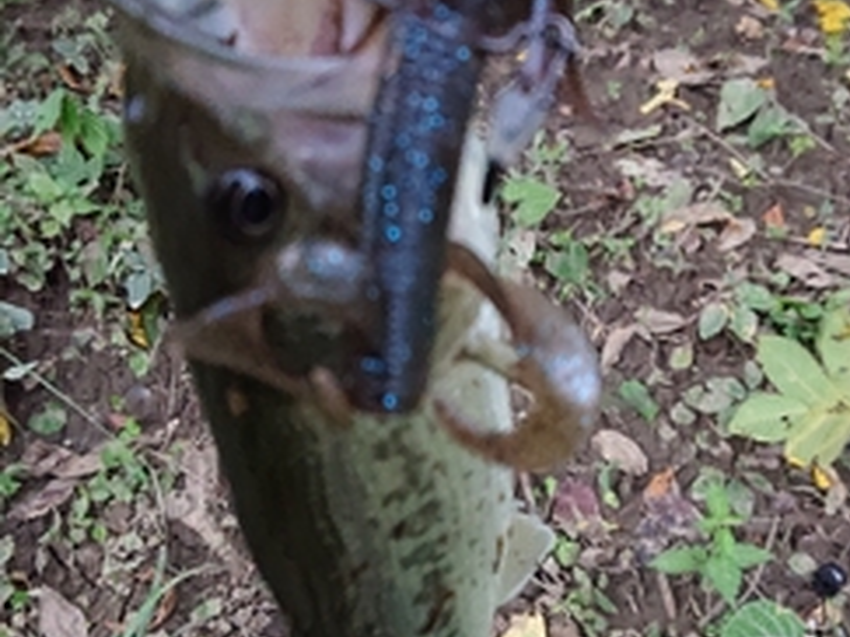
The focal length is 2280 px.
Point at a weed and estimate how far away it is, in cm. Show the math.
Pixel: (718, 540)
Endpoints: (711, 589), (722, 477)
Apparent span = √((722 − 711)² + (589 − 477)²) = 113 px
Actual span ≈ 5.7 cm
Depth = focal length × actual span / apparent span = 2280 × 5.7 / 113 = 115.0 cm
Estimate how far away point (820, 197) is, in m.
1.346
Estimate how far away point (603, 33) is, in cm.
145.6
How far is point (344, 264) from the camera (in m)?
0.556
